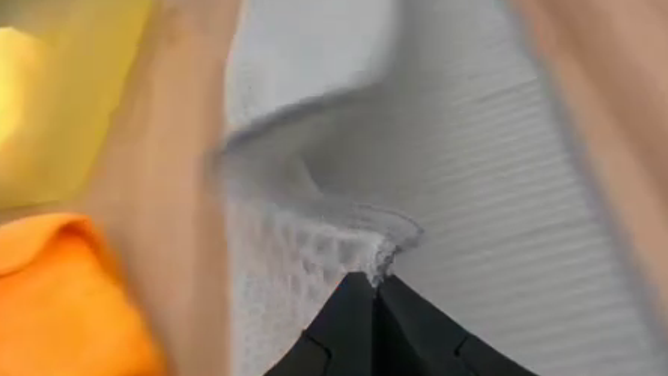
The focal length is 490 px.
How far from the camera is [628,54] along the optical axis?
261 millimetres

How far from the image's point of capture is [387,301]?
0.088m

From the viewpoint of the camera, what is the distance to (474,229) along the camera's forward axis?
0.237 metres

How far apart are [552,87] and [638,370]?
14.9cm

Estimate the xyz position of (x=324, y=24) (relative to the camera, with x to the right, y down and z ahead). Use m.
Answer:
(-0.007, -0.107, 0.325)

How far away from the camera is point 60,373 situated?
237mm

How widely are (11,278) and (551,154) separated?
0.306 m

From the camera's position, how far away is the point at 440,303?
223 mm

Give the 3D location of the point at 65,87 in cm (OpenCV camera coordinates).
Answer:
(-19.5, -7.2, 35.2)

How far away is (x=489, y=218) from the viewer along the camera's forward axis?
237 mm

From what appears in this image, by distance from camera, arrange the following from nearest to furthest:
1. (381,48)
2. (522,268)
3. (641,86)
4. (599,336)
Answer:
(599,336) → (522,268) → (641,86) → (381,48)

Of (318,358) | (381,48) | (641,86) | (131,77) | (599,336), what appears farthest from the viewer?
(131,77)

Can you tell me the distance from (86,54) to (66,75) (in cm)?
2.9

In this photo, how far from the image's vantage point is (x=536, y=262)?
0.717ft

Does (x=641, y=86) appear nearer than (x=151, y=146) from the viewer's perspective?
Yes

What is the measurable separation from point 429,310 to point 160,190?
27.9cm

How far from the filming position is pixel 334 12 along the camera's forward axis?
0.330 metres

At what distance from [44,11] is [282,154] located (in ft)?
1.158

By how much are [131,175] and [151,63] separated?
117 mm

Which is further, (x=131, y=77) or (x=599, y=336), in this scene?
(x=131, y=77)

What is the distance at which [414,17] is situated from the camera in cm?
33.2

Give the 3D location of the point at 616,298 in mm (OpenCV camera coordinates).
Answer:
(117, 46, 199)
